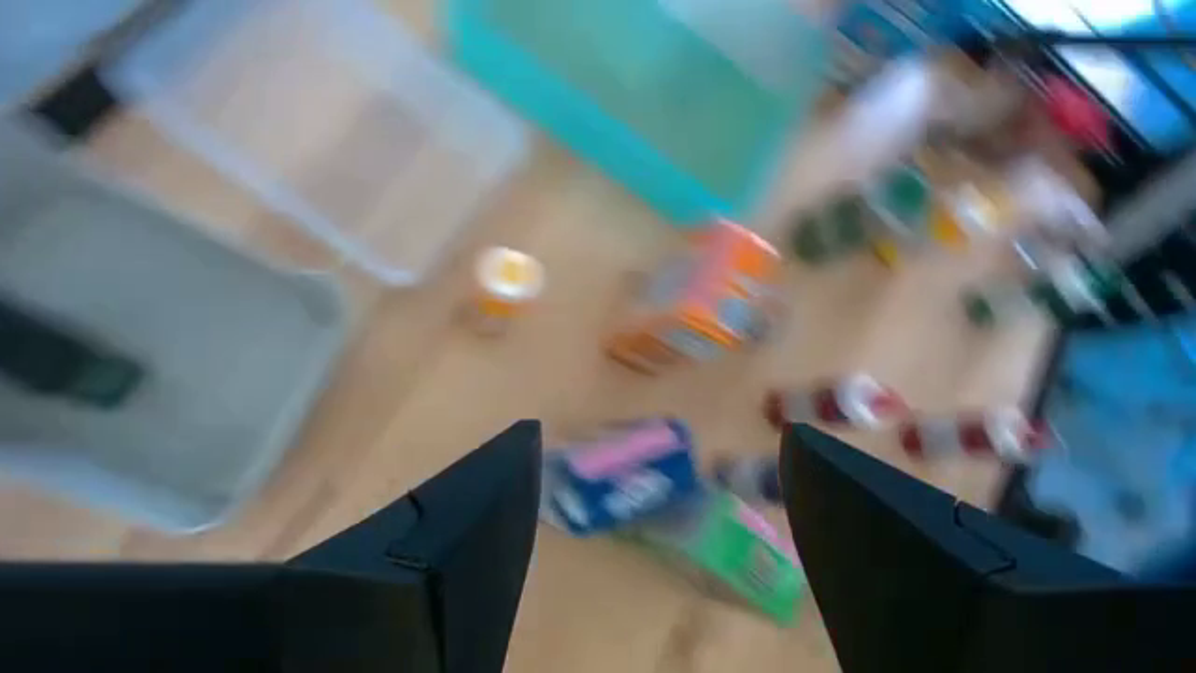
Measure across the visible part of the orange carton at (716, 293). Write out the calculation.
Actual span ≈ 9.7 cm
Opposite edges: (668, 365), (755, 236)
Span in the image = √((755 − 668)² + (365 − 236)²) = 156 px
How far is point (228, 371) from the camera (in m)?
0.35
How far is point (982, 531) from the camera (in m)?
0.07
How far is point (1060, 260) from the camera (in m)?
0.63
